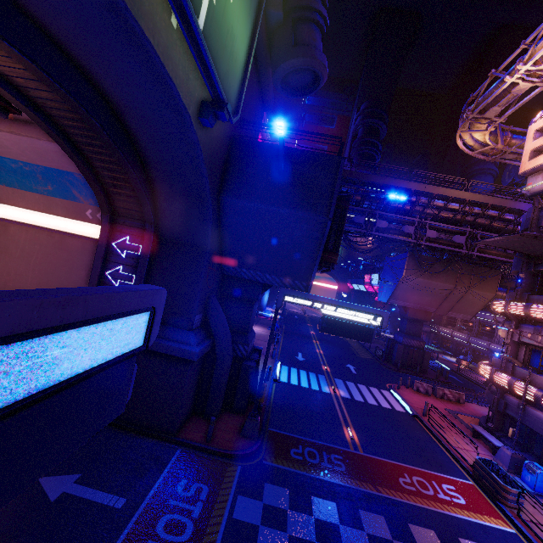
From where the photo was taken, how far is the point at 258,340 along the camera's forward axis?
3112 centimetres

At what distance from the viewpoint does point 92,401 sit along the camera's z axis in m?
2.89

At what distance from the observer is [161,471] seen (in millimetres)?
10039

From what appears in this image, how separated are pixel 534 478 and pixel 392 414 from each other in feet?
24.4

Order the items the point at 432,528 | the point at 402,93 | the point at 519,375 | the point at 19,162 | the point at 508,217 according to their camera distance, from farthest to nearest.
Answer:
the point at 402,93 → the point at 508,217 → the point at 519,375 → the point at 19,162 → the point at 432,528

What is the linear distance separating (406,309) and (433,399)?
1247 cm

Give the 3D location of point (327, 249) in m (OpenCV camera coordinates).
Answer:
(2.92, -1.14, 14.26)

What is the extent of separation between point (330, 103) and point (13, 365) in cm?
8676

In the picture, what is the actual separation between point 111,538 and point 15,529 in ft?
7.92

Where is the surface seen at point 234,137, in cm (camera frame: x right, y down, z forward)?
(-168, -611, 1234)

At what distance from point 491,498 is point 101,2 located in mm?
21529

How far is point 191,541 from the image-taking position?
25.6 ft

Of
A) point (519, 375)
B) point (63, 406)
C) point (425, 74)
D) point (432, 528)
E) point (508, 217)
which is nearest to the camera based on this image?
point (63, 406)

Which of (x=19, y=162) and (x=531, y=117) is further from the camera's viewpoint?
(x=531, y=117)

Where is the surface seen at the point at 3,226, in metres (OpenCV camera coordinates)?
(-12.92, -2.19, 13.10)

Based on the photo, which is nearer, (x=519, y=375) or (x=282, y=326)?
(x=519, y=375)

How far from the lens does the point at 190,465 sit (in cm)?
1062

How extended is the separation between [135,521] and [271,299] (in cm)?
5557

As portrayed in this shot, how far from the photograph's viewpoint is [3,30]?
17.3ft

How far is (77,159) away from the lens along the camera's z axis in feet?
33.0

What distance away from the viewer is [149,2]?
539 centimetres

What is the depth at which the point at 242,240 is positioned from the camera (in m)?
13.5
